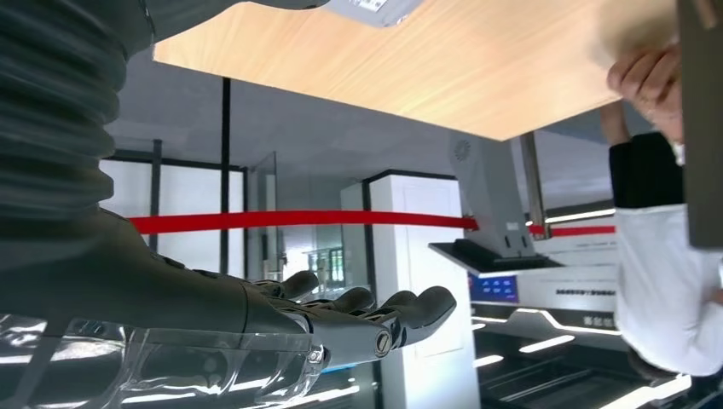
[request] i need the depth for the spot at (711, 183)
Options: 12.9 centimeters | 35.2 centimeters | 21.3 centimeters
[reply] 21.3 centimeters
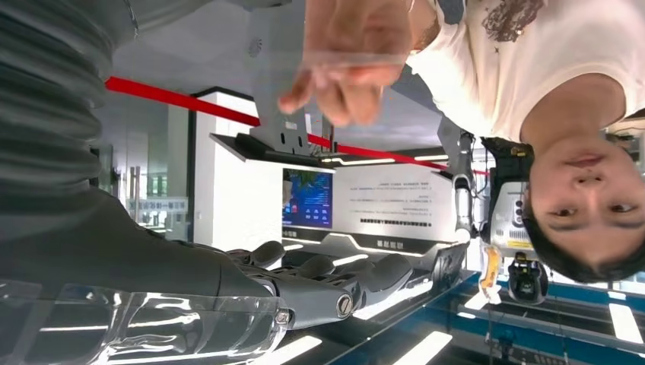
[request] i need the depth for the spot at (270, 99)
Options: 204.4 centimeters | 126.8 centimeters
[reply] 126.8 centimeters
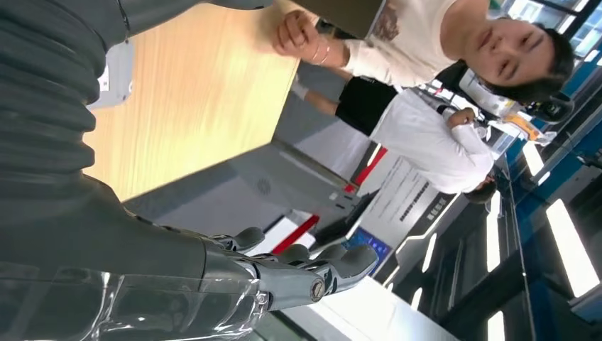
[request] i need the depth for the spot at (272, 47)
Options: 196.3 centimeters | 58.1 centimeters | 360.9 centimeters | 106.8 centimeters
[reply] 58.1 centimeters
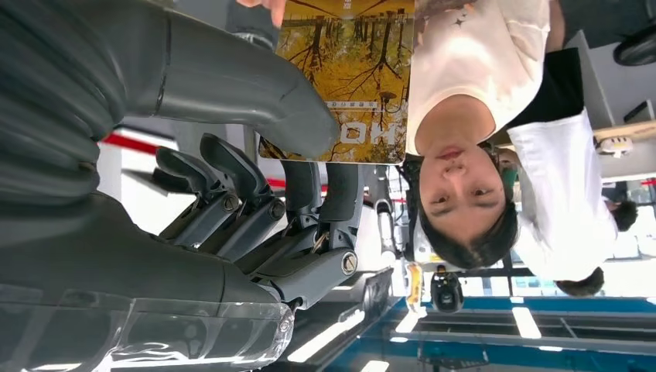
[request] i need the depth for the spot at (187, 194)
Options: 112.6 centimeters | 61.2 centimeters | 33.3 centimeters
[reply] 112.6 centimeters
